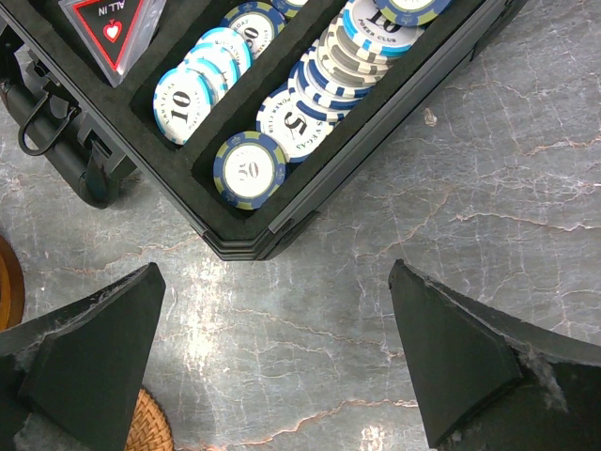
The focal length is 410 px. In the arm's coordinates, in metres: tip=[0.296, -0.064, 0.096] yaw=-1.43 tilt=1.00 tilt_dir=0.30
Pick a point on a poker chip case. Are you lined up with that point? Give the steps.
Poker chip case: at (122, 146)
Spot straight below the gripper: (314, 269)
Error right in the picture ≈ -0.092 m
Error up in the picture ≈ 0.066 m
Picture right, in the arm's axes = (cos(yaw), sin(yaw)) = (cos(-1.43), sin(-1.43)) = (0.140, -0.990)
Picture up, in the arm's axes = (-sin(yaw), cos(yaw)) = (0.990, 0.140)
Move = error right × picture right + error up × picture up = -0.092 × (0.140, -0.990) + 0.066 × (0.990, 0.140) = (0.052, 0.100) m
Goal = tip + move = (0.296, -0.064) + (0.052, 0.100) = (0.348, 0.036) m
Distance to move = √(0.052² + 0.100²) = 0.113 m
Lined up (within 0.02 m)? 0.113 ≥ 0.02, so no
